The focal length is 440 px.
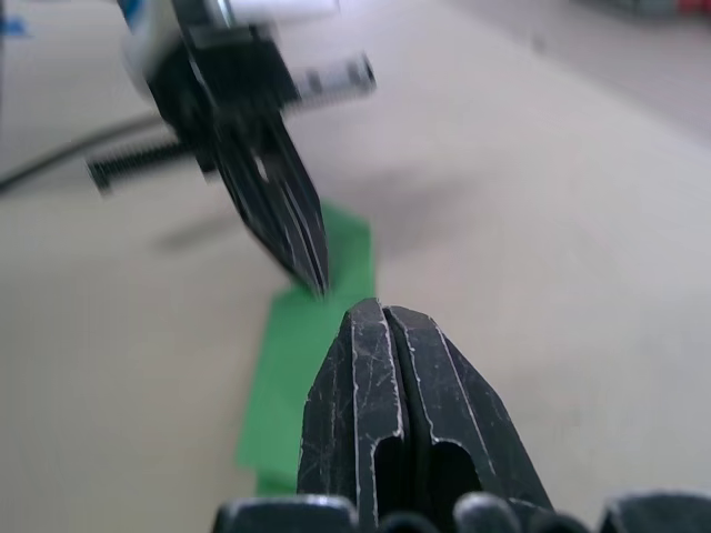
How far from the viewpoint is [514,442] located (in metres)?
0.062

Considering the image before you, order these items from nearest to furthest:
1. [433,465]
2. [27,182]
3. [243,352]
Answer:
[433,465], [243,352], [27,182]

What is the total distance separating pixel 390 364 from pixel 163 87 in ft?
0.538

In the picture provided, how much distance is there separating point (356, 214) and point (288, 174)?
48mm

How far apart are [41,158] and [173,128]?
130mm

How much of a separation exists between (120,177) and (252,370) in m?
0.105

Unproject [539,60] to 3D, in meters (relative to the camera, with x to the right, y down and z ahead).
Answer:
(0.143, -0.159, 0.339)

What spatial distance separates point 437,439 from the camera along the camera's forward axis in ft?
0.195

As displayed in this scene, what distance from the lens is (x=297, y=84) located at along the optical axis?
0.575ft

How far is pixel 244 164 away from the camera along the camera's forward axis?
0.602 feet

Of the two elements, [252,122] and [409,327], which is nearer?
[409,327]

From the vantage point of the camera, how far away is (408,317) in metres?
0.083

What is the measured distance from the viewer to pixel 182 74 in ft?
0.548

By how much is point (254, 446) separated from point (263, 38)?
153 mm

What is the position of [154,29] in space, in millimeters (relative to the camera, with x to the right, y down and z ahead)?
(-77, -89, 164)

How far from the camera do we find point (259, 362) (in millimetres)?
173

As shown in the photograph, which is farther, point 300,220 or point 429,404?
point 300,220

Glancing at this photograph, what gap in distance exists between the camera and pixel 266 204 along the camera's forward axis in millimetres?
183

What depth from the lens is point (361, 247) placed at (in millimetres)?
209

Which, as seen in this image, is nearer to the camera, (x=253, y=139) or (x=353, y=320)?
(x=353, y=320)

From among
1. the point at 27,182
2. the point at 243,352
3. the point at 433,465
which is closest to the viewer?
the point at 433,465

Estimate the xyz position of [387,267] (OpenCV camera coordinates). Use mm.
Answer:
(14, 2, 199)
